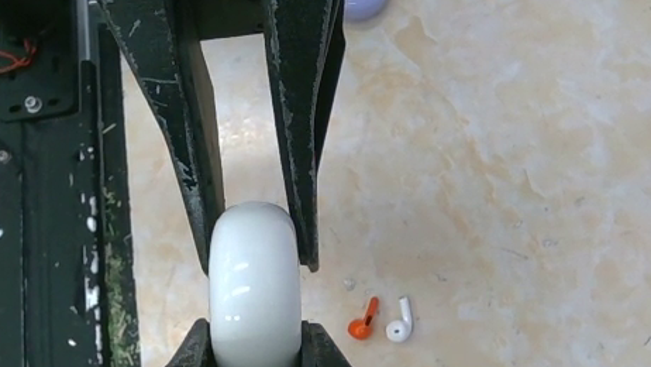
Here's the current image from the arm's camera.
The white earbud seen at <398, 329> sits 26 centimeters from the gripper's fingertips.
